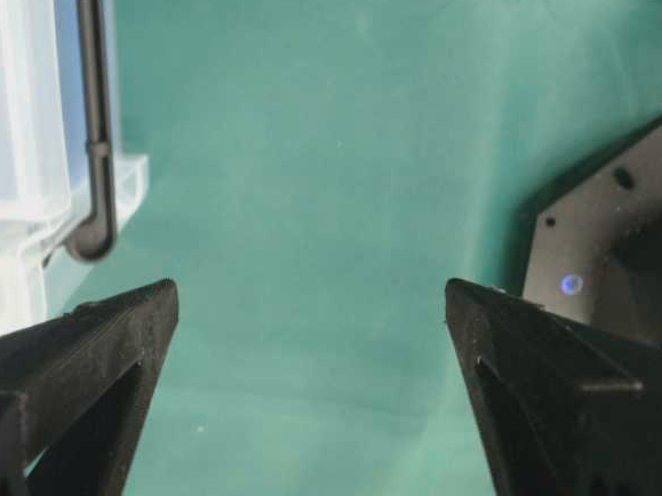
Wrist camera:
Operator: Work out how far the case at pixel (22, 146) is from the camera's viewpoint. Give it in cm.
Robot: 22.2 centimeters
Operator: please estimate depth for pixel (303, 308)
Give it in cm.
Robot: 42.2 centimeters
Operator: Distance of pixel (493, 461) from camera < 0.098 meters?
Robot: no
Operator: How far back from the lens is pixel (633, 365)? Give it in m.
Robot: 0.100 meters
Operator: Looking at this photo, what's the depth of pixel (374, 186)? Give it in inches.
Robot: 15.4 inches
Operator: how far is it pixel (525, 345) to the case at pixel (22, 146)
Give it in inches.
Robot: 6.7 inches
